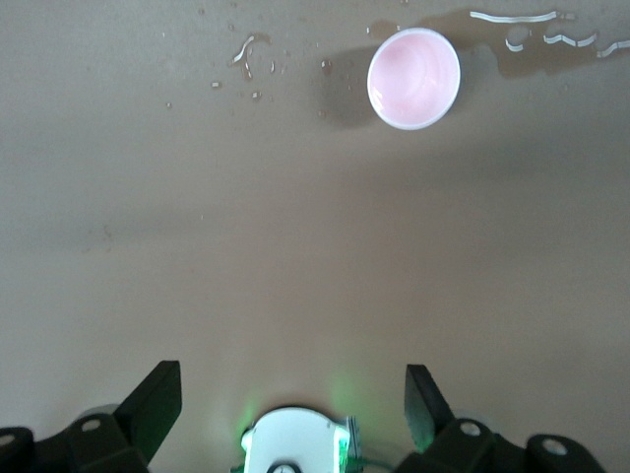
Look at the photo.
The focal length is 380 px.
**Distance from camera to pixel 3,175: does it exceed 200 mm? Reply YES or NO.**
YES

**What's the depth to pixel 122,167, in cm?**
roughly 44.4 cm

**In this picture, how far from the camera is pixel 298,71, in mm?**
roughly 391 mm

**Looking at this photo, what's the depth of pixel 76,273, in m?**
roughly 0.518 m

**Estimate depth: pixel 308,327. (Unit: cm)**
roughly 55.3 cm

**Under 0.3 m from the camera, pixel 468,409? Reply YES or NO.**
NO

